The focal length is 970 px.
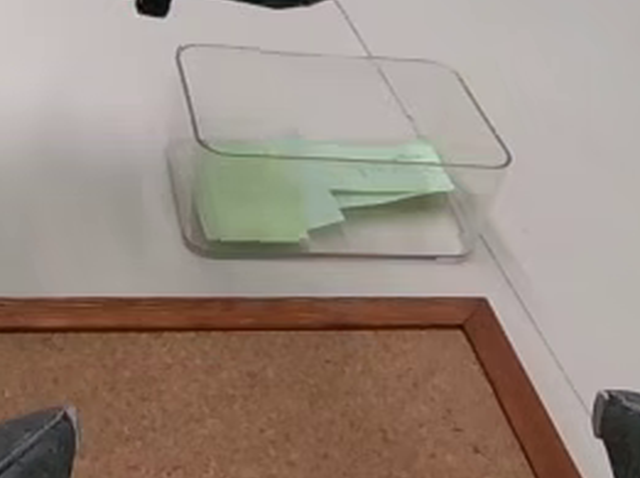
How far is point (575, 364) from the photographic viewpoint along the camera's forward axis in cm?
43.0

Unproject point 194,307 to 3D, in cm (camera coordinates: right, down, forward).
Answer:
(-5.1, 2.9, 39.0)

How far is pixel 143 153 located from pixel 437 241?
156 millimetres

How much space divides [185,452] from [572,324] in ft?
0.67

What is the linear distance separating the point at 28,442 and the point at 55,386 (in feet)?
0.89

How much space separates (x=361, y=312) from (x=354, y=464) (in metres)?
0.08

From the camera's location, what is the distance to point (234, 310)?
1.293ft

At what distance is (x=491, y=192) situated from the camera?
47.0 cm

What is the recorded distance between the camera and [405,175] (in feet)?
1.64

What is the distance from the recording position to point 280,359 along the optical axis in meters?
0.38

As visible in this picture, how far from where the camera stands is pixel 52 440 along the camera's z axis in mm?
90

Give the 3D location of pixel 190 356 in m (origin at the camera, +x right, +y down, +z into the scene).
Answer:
(-0.051, 0.046, 0.371)

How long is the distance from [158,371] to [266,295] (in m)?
0.08

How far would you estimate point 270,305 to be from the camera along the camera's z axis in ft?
1.32

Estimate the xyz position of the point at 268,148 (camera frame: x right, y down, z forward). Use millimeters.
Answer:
(-28, -46, 508)

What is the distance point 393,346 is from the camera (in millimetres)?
401

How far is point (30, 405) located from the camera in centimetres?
33.3

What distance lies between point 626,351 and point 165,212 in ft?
0.73
